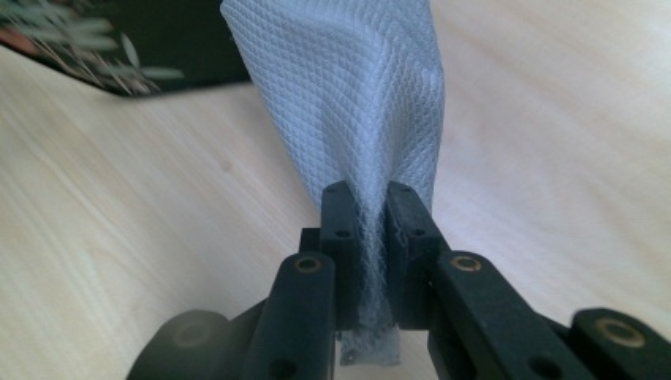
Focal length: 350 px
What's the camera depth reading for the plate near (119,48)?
It's 16.3 centimeters away.
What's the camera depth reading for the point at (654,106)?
It's 16.4 centimeters away.
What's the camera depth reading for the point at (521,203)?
It's 16.0 centimeters away.
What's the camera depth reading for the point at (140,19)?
It's 15.1 centimeters away.
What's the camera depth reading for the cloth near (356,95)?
It's 9.7 centimeters away.
